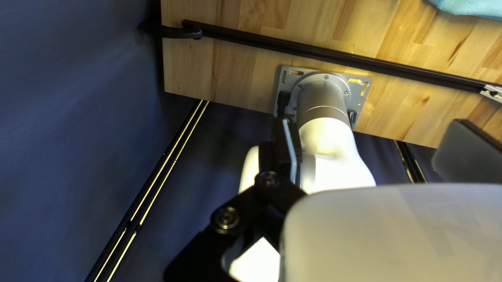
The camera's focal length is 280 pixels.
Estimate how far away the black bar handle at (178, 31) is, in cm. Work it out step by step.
Actual size ≈ 12.0 cm
Edges: (138, 26), (202, 35)
Apparent size = √((202 - 138)² + (35 - 26)²) = 65 px
Distance from the camera = focal length × actual size / apparent size = 280 × 12.0 / 65 = 51.7 cm
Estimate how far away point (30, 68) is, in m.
0.31
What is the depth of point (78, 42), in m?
0.38
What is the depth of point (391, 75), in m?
0.53
